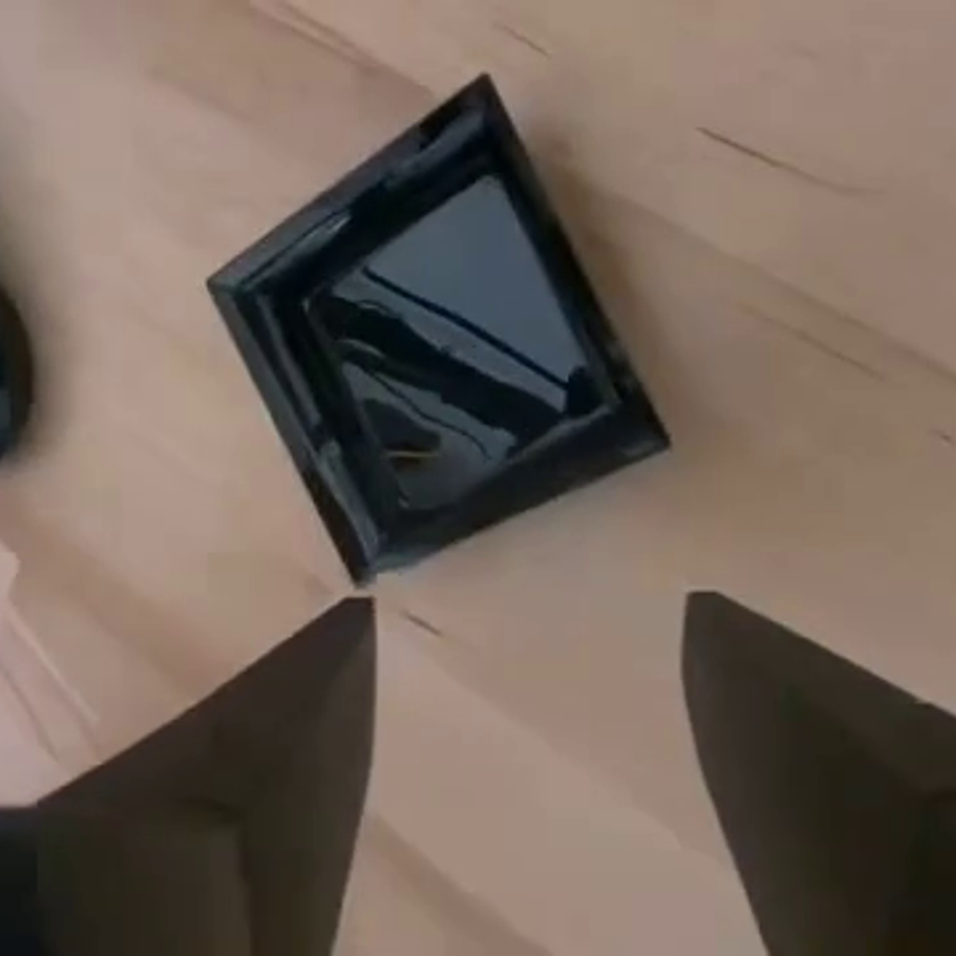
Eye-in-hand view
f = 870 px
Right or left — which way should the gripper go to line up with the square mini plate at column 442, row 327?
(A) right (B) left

(B) left

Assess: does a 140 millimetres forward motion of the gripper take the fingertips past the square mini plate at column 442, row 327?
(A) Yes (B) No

(A) Yes

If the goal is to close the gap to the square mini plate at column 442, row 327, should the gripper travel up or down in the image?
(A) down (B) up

(B) up

